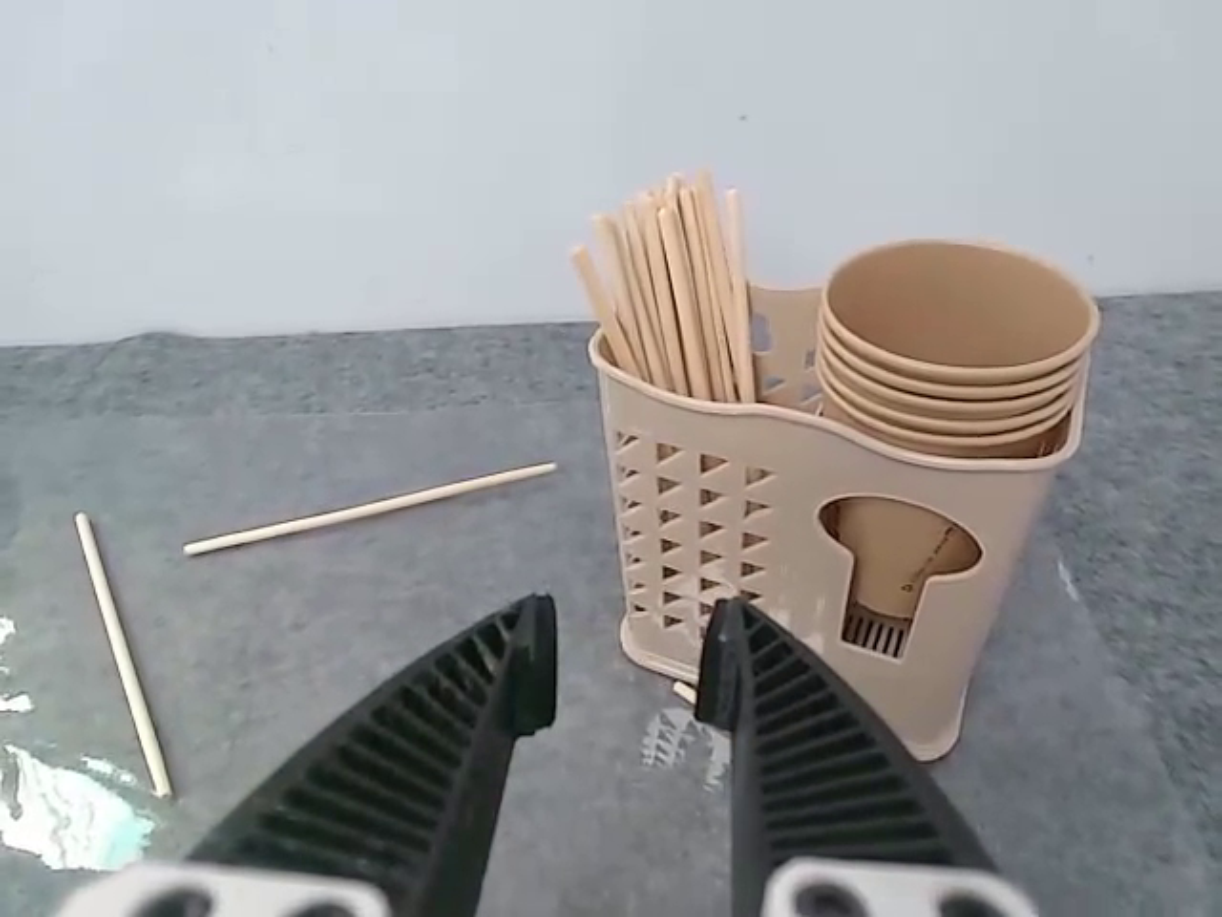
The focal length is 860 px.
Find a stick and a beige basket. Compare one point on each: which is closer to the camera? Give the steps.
Stick: at (128, 679), depth ≈ 38.0 cm
Beige basket: at (722, 486), depth ≈ 28.1 cm
Depths: 28.1 < 38.0
Closer: beige basket
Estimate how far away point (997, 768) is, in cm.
33.1
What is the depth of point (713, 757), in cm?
34.0
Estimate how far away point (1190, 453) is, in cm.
45.3
